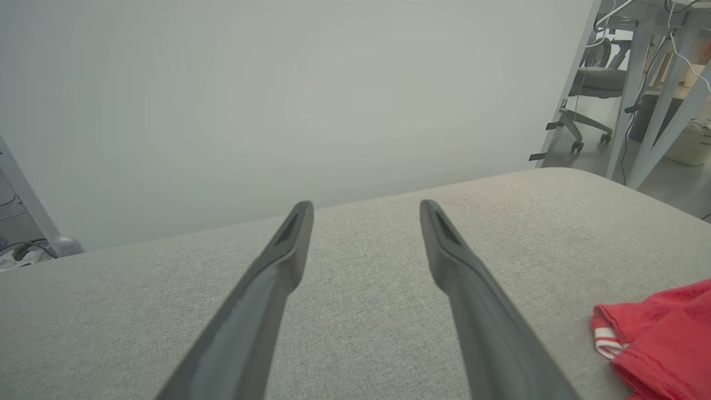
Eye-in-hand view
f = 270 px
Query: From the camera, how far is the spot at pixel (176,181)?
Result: 51.8 centimetres
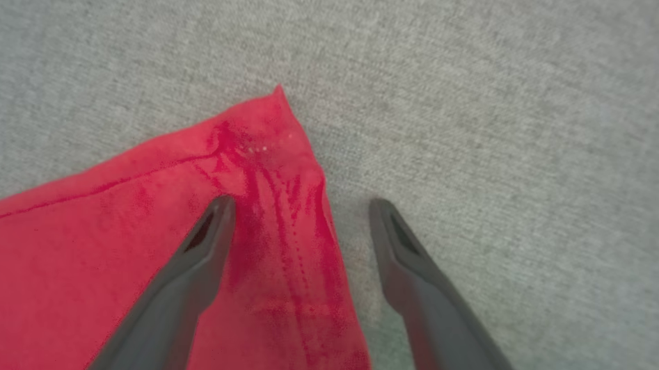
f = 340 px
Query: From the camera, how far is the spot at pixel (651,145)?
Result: 10.3 centimetres
